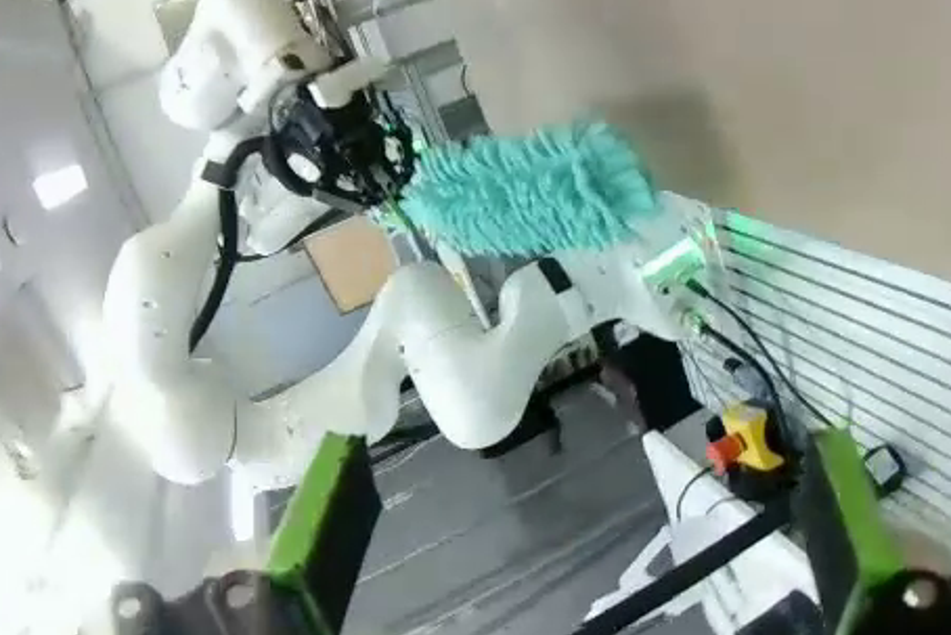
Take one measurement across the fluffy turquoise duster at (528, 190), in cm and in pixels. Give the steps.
True size ≈ 9.1 cm
Endpoints: (522, 140), (537, 254)
Size in the image = √((537 − 522)² + (254 − 140)²) = 115 px
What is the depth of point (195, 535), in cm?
357.5
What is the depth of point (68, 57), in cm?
515.7
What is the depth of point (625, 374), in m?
2.456
